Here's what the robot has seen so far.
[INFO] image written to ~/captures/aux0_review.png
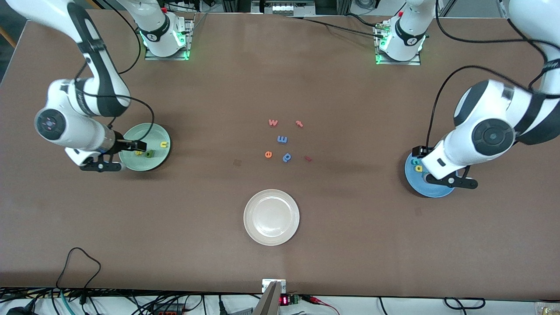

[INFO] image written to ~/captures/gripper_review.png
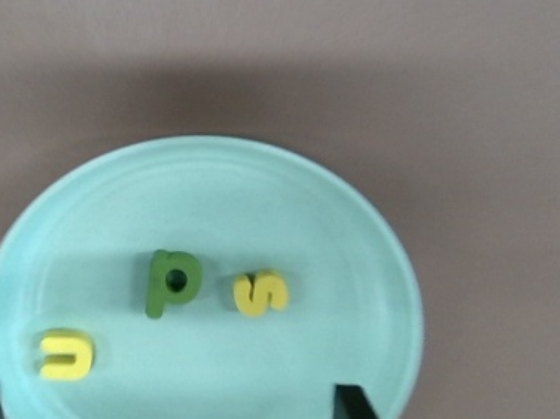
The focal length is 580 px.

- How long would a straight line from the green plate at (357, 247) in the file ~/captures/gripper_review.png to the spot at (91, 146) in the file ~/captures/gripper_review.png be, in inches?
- 5.0 inches
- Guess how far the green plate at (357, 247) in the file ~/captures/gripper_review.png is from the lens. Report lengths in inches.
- 10.4 inches
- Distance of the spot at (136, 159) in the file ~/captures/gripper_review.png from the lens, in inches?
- 9.2 inches
